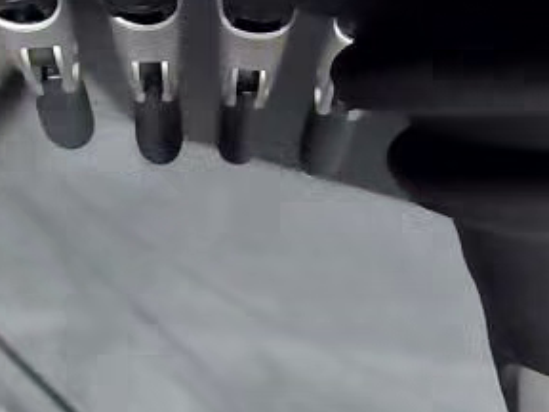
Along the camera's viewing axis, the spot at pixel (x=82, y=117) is fifteen centimetres out.
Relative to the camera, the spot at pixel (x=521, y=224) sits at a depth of eight centimetres.
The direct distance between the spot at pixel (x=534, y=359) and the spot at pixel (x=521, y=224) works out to three centimetres.
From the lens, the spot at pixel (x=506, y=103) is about six centimetres away.
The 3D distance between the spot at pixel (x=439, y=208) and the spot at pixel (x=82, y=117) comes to ten centimetres.
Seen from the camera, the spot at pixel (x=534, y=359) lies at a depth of ten centimetres.
